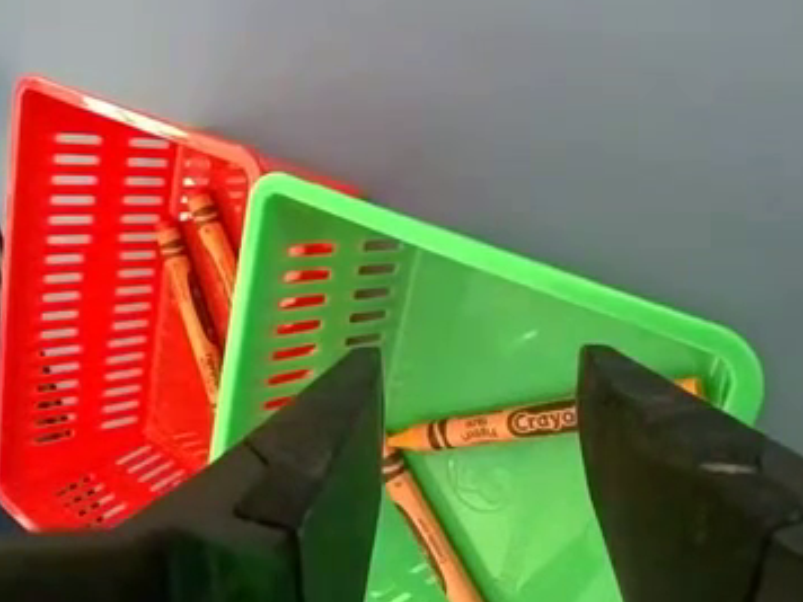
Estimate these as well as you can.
<question>The orange-red crayon at 168,235 stays still: does the gripper need to go right to line up with it? (yes/no)</question>
<answer>no</answer>
<question>What horizontal direction, left or right, takes the green tray at 479,321 to the orange-red crayon at 168,235 in this picture?</question>
<answer>left</answer>
<question>hey, in this photo is the orange crayon at 459,591 on the left or right side of the orange-red crayon at 168,235?</question>
<answer>right</answer>
